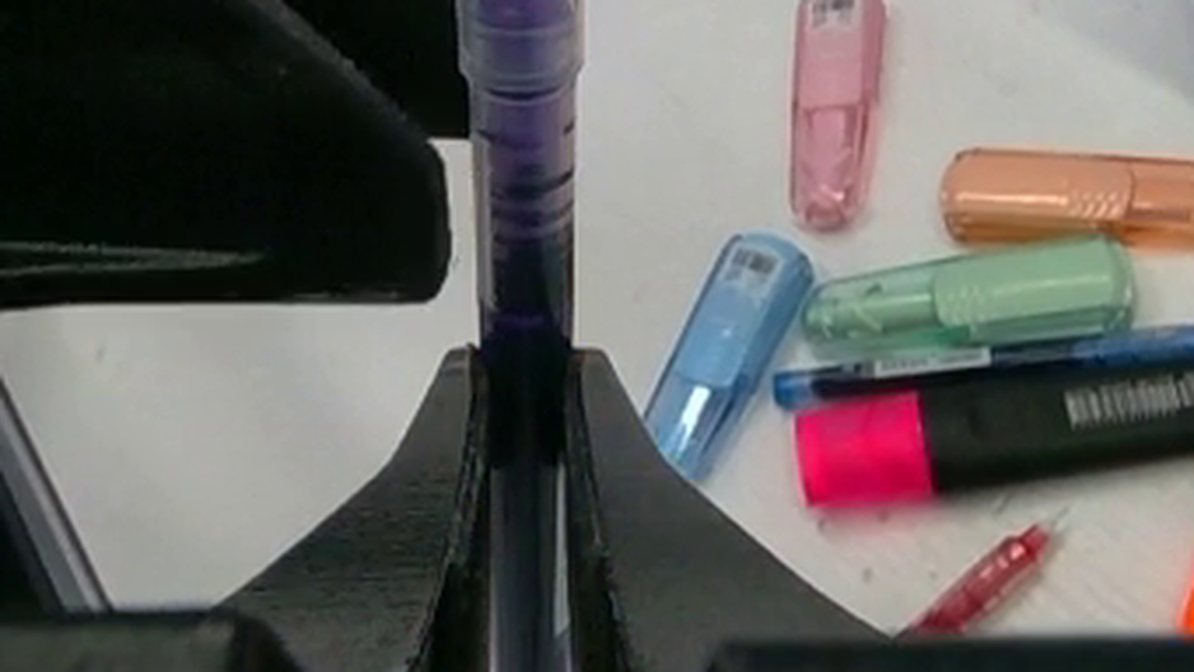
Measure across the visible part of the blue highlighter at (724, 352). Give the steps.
Physical span ≈ 2.4 cm
Opposite edges: (684, 330), (761, 373)
Span in the image = √((761 - 684)² + (373 - 330)²) = 88 px
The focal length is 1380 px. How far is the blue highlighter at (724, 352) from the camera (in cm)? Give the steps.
Distance from the camera = focal length × physical span / span in the image = 1380 × 2.4 / 88 = 37.6 cm
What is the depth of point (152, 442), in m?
0.46
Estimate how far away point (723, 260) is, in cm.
39.5
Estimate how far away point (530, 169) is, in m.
0.12
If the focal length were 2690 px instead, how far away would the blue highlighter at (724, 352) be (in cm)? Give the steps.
Distance from the camera = focal length × physical span / span in the image = 2690 × 2.4 / 88 = 73.4 cm
